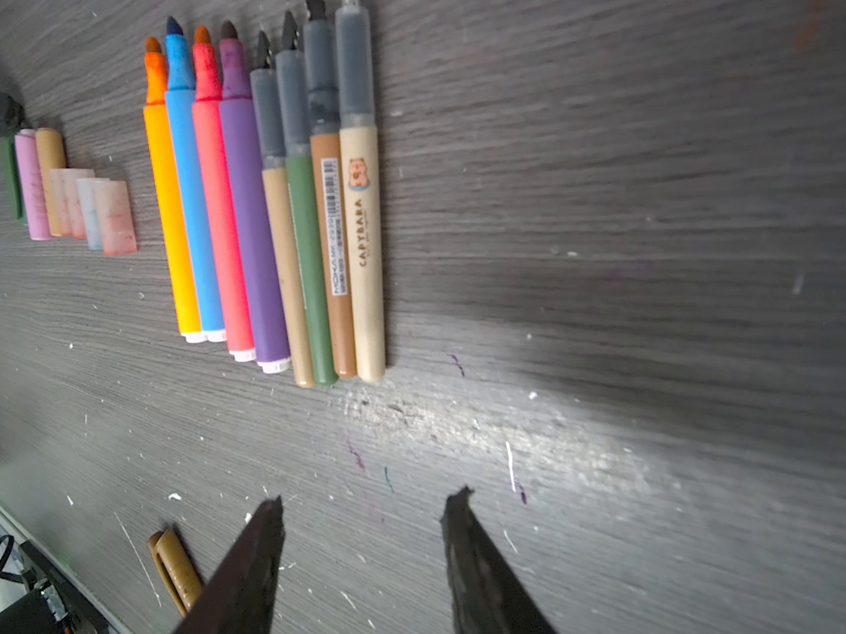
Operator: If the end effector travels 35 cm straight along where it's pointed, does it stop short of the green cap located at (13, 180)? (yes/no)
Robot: No.
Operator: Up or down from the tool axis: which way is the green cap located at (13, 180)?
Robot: Up.
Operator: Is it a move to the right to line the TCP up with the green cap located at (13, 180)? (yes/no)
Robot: No.
